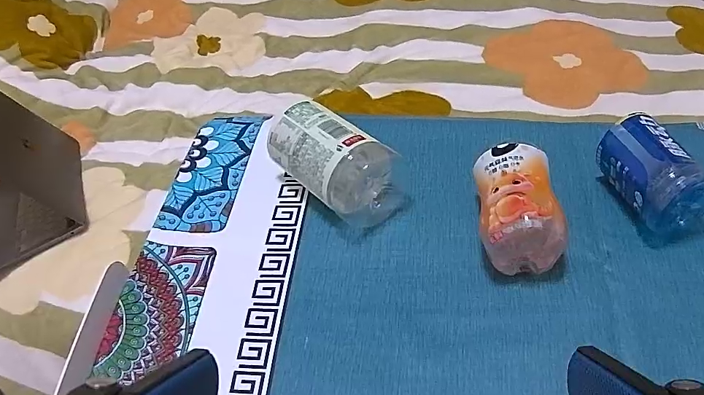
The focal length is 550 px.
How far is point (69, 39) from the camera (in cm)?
105.0
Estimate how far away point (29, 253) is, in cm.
64.3
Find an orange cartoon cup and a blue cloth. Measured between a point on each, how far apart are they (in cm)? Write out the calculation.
Orange cartoon cup: pixel (521, 219), depth ~ 34.2 cm
Blue cloth: pixel (416, 384), depth ~ 33.0 cm
Difference in the image plane ~ 12.3 cm
Depth difference = 34.2 - 33.0 = 1.2 cm
Distance = sqrt(difference in the image plane**2 + depth difference**2) = sqrt(12.3**2 + 1.2**2) = 12.4 cm
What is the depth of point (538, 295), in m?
0.368
